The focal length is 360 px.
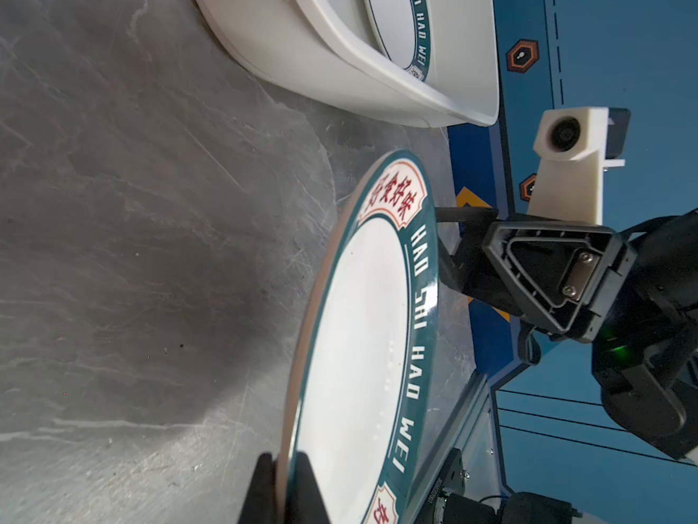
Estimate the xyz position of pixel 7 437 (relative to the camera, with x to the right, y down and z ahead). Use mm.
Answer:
(-140, 68, 123)

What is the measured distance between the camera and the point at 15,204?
0.425 ft

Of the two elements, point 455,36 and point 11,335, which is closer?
point 11,335

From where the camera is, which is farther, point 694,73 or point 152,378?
point 694,73

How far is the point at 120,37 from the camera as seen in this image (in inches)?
6.82

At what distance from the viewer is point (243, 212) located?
241mm

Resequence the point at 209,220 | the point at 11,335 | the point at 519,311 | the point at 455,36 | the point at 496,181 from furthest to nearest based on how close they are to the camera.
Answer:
the point at 496,181 > the point at 455,36 > the point at 519,311 > the point at 209,220 > the point at 11,335

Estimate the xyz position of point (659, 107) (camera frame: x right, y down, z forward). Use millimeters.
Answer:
(413, -196, 579)

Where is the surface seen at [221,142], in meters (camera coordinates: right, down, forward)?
(-0.086, -0.074, 0.227)

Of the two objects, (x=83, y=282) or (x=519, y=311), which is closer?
(x=83, y=282)

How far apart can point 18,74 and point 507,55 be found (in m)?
0.683

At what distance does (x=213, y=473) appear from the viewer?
207 mm

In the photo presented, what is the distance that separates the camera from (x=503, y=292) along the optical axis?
28.8 centimetres

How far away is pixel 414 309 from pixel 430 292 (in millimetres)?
14

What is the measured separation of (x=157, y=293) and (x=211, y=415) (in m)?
0.080

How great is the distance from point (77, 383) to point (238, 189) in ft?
0.474

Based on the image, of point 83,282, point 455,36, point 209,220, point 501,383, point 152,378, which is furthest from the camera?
point 501,383

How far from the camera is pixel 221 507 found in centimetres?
21.0

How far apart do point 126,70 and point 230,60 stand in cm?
8.1

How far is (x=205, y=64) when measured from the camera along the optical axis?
0.722 ft

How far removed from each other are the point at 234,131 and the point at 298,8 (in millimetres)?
88

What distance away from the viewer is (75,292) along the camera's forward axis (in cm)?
14.7

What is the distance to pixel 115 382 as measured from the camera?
161mm
